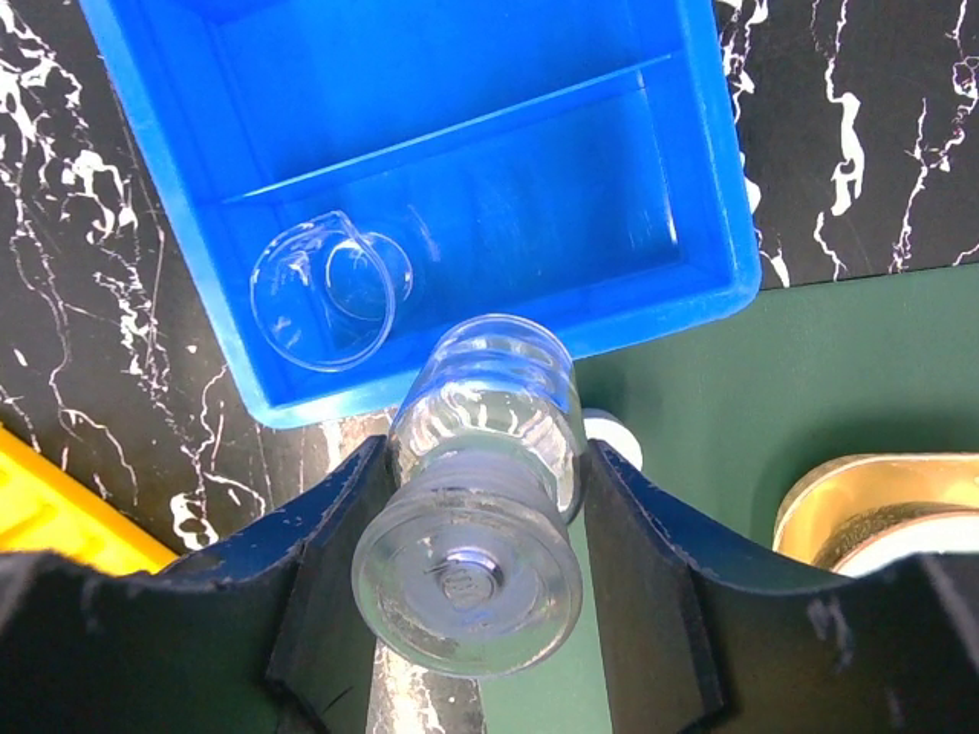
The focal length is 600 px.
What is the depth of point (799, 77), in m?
0.264
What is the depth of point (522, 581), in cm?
10.1
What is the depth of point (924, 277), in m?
0.282
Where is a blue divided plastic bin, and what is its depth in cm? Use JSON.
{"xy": [542, 146], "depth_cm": 27.5}
